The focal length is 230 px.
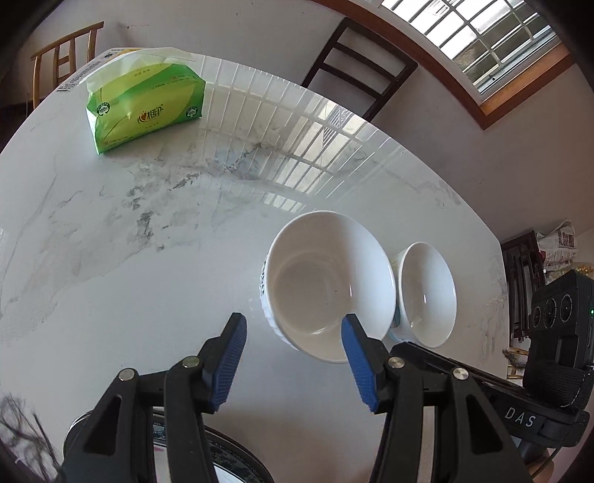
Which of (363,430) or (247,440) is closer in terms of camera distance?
(247,440)

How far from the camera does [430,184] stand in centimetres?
40.7

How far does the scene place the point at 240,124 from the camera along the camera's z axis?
9.70 inches

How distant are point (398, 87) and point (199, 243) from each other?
960mm

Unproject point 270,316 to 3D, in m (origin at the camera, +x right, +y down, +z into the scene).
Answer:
(-0.014, 0.037, 0.137)

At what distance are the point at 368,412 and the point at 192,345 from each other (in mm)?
196

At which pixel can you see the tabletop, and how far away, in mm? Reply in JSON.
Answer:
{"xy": [111, 260], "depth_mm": 150}

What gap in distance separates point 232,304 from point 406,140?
1137 mm

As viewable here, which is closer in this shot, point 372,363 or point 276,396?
point 372,363

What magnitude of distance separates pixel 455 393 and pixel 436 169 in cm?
135.3

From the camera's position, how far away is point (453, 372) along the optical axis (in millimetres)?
63

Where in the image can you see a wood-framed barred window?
[483, 45]

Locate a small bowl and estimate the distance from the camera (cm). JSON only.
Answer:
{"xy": [425, 294], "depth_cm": 25.4}

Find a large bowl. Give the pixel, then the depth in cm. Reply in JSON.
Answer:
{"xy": [329, 284], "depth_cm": 21.4}

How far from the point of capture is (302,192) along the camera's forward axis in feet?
0.818

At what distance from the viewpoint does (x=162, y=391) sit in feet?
0.199

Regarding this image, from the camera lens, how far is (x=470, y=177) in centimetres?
100.2

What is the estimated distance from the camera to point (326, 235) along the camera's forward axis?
7.39 inches

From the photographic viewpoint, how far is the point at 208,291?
179mm

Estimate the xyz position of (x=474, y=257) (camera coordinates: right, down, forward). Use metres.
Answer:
(0.428, 0.001, 0.413)

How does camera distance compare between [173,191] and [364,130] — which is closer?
[173,191]
